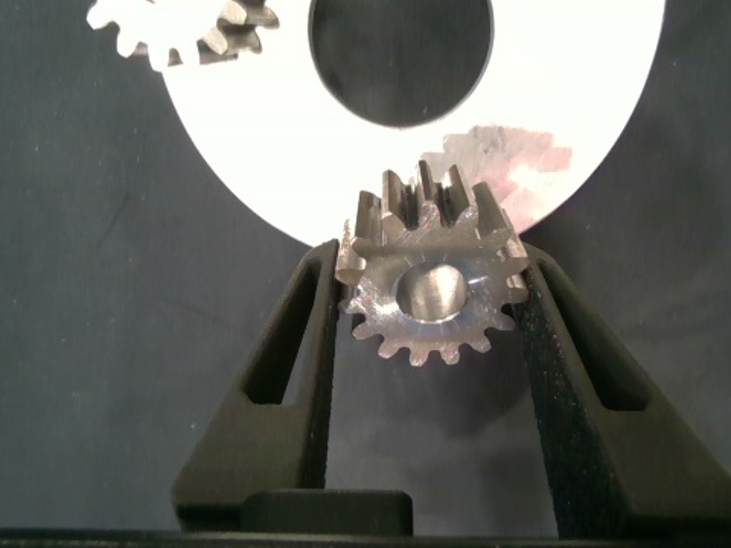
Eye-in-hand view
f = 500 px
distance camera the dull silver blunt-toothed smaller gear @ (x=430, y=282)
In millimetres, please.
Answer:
It's about 108 millimetres away.
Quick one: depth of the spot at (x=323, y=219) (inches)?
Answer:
Roughly 6.3 inches from the viewpoint.
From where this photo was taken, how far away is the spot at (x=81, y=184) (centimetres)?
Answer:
About 16.8 centimetres.
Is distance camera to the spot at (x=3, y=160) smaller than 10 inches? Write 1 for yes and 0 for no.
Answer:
1
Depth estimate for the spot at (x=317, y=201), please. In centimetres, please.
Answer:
It's roughly 15.7 centimetres from the lens.
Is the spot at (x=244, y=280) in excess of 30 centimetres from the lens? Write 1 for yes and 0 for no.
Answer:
0
